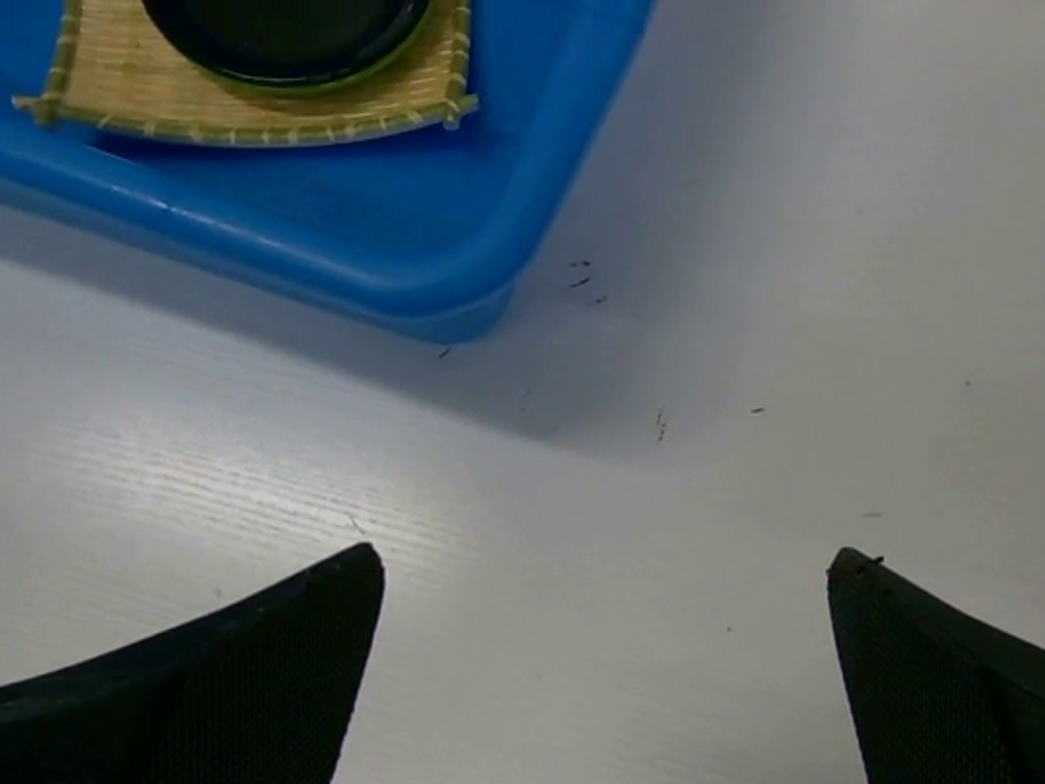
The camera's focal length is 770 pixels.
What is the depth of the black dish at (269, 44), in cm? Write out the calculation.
Physical span ≈ 11.3 cm
Opposite edges: (171, 45), (402, 45)
Apparent span = 402 - 171 = 231 px
Distance from the camera = focal length * physical span / apparent span = 770 * 11.3 / 231 = 37.7 cm
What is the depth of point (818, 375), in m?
0.412
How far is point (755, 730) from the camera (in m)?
0.375
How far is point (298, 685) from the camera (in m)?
0.113
